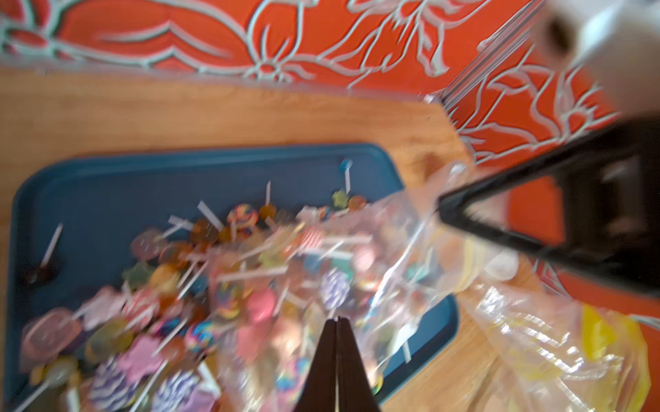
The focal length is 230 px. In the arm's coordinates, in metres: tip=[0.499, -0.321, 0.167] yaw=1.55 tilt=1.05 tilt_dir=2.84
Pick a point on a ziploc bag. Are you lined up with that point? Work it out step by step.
Ziploc bag: at (280, 268)
Spot straight below the gripper: (283, 333)
Gap right in the picture ≈ -0.005 m
Gap up in the picture ≈ 0.041 m
Picture right, in the arm's axes = (cos(yaw), sin(yaw)) = (cos(1.55), sin(1.55)) = (0.021, 1.000)
Picture up, in the arm's axes = (-sin(yaw), cos(yaw)) = (-1.000, 0.021)
Move = gap right × picture right + gap up × picture up = -0.005 × (0.021, 1.000) + 0.041 × (-1.000, 0.021) = (-0.041, -0.004) m
New position = tip + move = (0.499, -0.321) + (-0.041, -0.004) = (0.458, -0.325) m
Distance to move = √((-0.041)² + (-0.004)²) = 0.041 m
Lined up (within 0.02 m)? 0.041 ≥ 0.02, so no
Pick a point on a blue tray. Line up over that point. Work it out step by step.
Blue tray: at (111, 196)
Spot straight below the gripper: (283, 333)
Gap right in the picture ≈ -0.143 m
Gap up in the picture ≈ 0.095 m
Picture right, in the arm's axes = (cos(yaw), sin(yaw)) = (cos(1.55), sin(1.55)) = (0.021, 1.000)
Picture up, in the arm's axes = (-sin(yaw), cos(yaw)) = (-1.000, 0.021)
Move = gap right × picture right + gap up × picture up = -0.143 × (0.021, 1.000) + 0.095 × (-1.000, 0.021) = (-0.098, -0.141) m
New position = tip + move = (0.499, -0.321) + (-0.098, -0.141) = (0.401, -0.462) m
Distance to move = √((-0.098)² + (-0.141)²) = 0.172 m
Lined up to begin with (within 0.02 m)? 0.172 ≥ 0.02, so no
